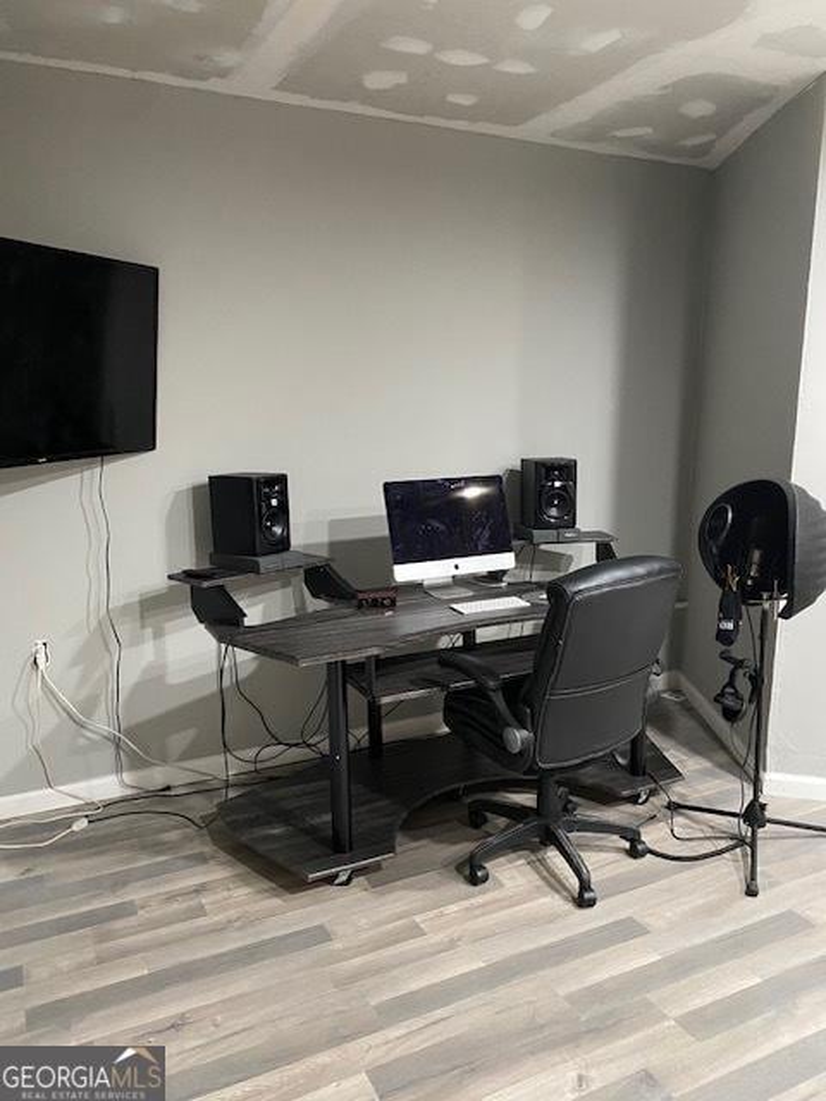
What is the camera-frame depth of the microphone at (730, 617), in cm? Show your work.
Edges: (731, 588), (725, 647)
True span across the line of sight ≈ 18.0 cm
Span in the image = √((731 - 725)² + (647 - 588)²) = 59 px
Focal length ≈ 840 px
Distance from the camera = focal length × true span / span in the image = 840 × 18.0 / 59 = 256.3 cm
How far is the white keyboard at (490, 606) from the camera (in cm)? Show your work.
Edges: (453, 610), (528, 601)
True span across the line of sight ≈ 26.6 cm
Span in the image = √((528 - 453)² + (610 - 601)²) = 76 px
Distance from the camera = focal length × true span / span in the image = 840 × 26.6 / 76 = 294.0 cm
